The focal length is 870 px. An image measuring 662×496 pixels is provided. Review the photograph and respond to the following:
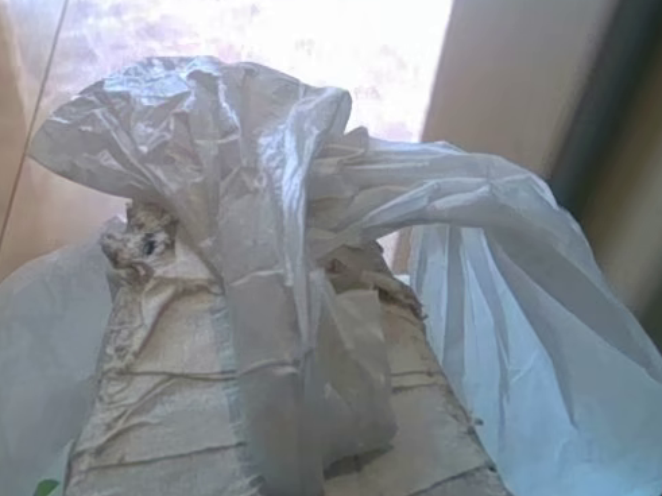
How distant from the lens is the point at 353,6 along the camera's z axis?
1274mm

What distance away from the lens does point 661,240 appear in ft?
0.961

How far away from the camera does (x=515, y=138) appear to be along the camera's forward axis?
397 millimetres

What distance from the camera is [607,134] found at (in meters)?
0.325

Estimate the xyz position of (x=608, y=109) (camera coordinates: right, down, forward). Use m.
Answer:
(0.094, -0.048, 0.321)

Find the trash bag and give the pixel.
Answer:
[544, 321]

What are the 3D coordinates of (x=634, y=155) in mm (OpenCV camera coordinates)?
(98, -31, 311)

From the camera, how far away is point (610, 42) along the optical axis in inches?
11.94

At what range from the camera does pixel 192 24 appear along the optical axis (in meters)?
1.211

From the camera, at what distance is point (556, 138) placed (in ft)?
1.128

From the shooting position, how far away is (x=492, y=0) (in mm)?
430
